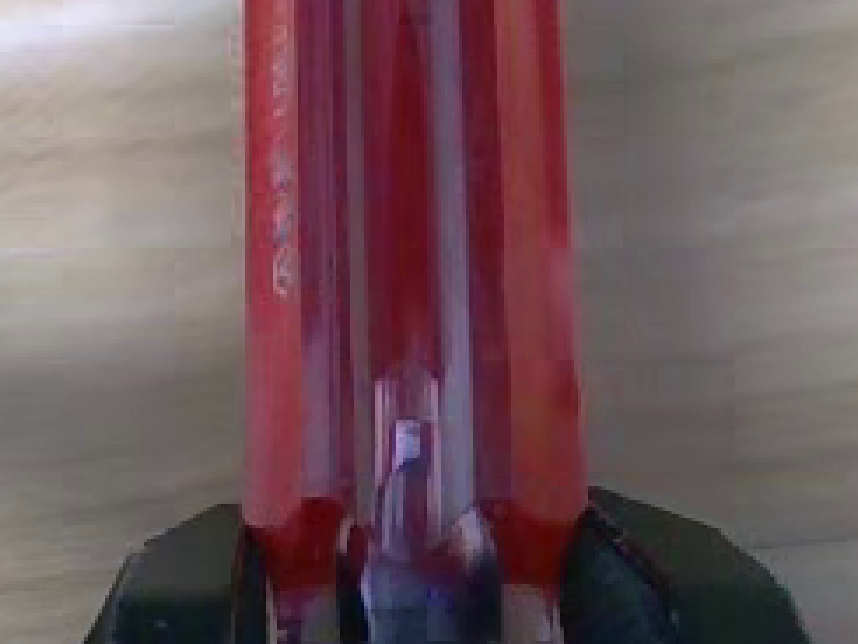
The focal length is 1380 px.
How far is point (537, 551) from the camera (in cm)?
9.0
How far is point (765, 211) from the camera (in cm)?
11.6
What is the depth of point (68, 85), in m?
0.124
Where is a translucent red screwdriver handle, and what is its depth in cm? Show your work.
Position in the image: (414, 407)
Opposite edges: (251, 299), (573, 295)
Size in pixels = sqrt((573 - 251)^2 + (299 - 295)^2) = 322 px
Actual size ≈ 2.2 cm
Depth = focal length * actual size / size in pixels = 1380 * 2.2 / 322 = 9.4 cm
